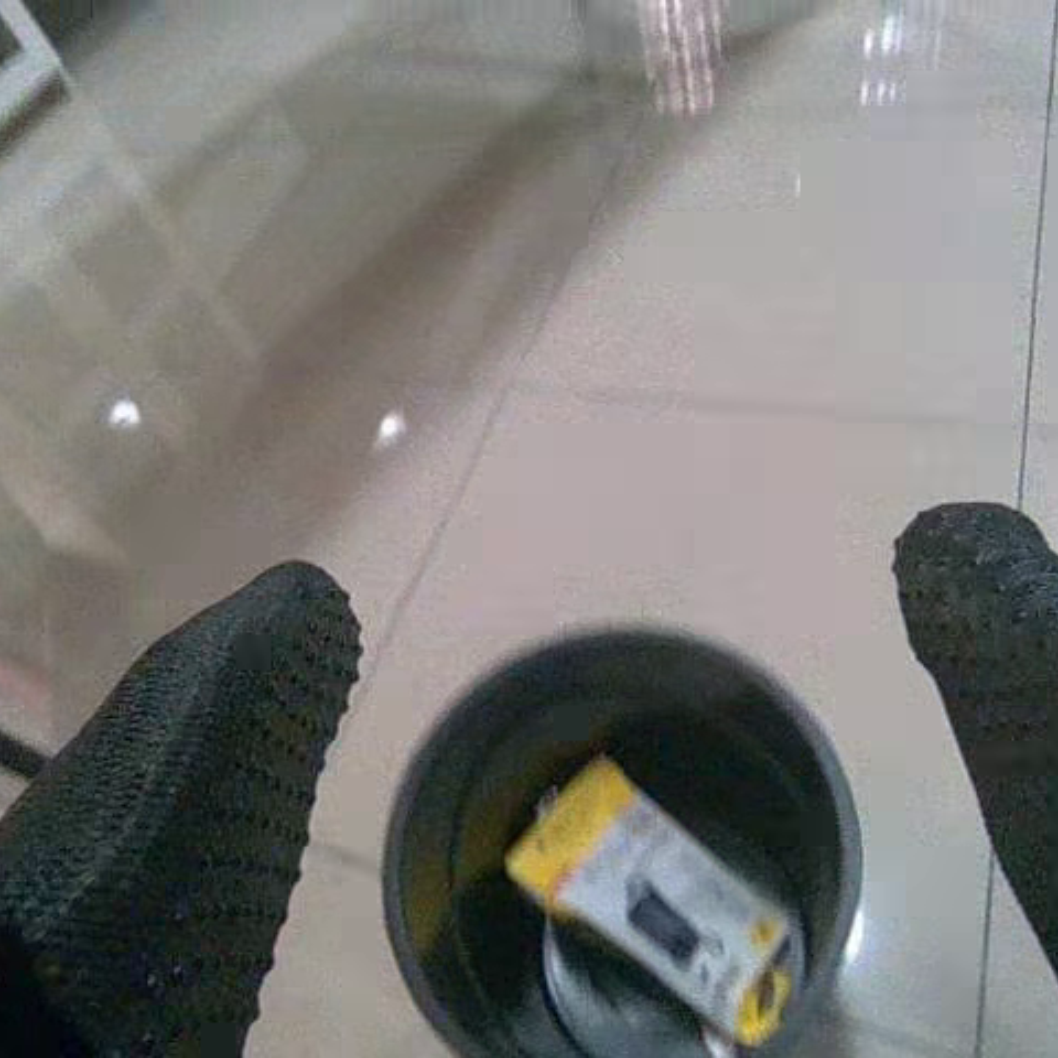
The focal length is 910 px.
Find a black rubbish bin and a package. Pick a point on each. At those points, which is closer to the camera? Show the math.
Black rubbish bin: at (477, 975), depth ~ 53.9 cm
Package: at (605, 860), depth ~ 62.4 cm
Compare the depths: 53.9 < 62.4
Closer to the camera: black rubbish bin
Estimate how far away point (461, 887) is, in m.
0.572
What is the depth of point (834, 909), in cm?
44.4
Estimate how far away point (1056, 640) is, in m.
0.075
